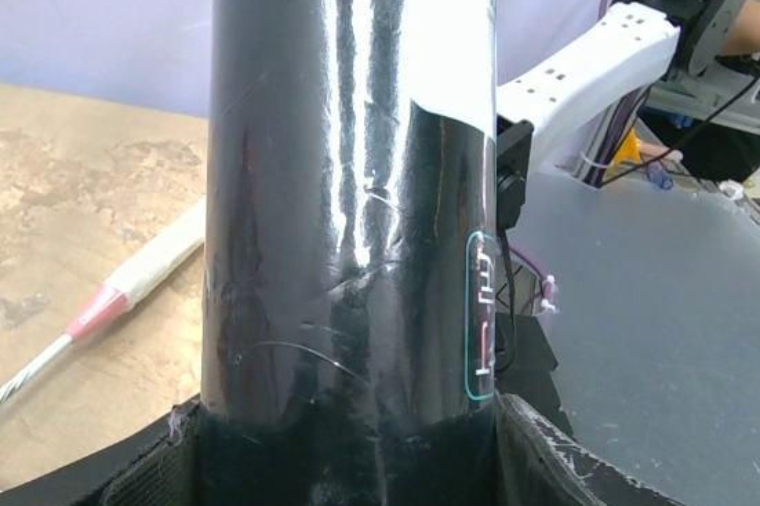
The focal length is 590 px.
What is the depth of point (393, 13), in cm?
11.0
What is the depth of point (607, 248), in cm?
64.8
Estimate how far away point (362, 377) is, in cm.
10.4
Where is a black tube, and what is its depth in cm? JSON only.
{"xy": [344, 483], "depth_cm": 10.2}
